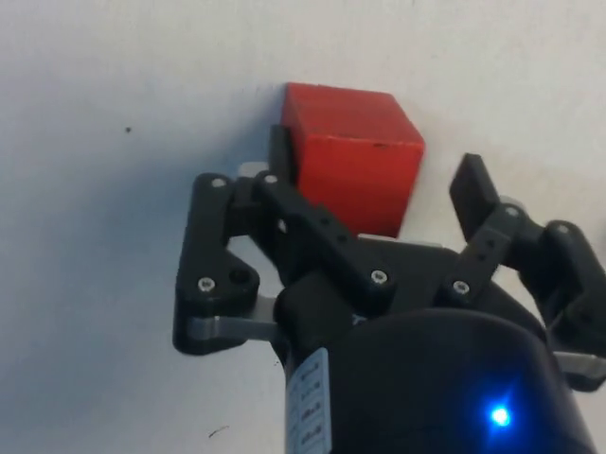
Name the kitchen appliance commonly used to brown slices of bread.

a toaster

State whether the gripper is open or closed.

open

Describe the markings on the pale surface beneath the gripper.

a few small dark specks

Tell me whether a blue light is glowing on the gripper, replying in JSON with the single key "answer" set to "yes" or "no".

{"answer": "yes"}

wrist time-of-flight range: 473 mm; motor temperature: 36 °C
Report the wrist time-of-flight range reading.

473 mm

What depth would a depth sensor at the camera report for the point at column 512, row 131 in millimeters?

Close to 281 millimetres.

